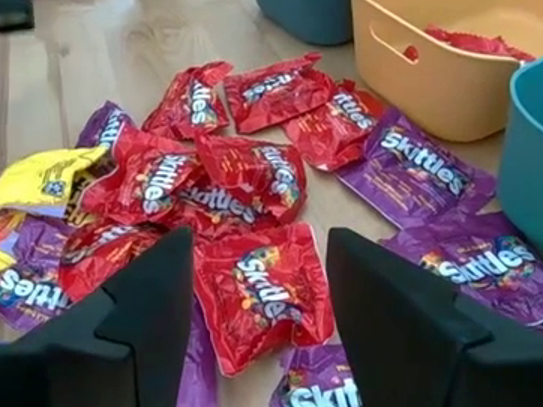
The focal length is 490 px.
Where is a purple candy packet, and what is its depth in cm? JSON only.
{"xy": [410, 177], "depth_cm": 29.6}
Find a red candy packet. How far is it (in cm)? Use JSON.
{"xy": [260, 274], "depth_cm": 24.9}
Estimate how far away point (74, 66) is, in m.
0.442
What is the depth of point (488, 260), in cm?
24.9
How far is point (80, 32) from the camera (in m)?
0.487
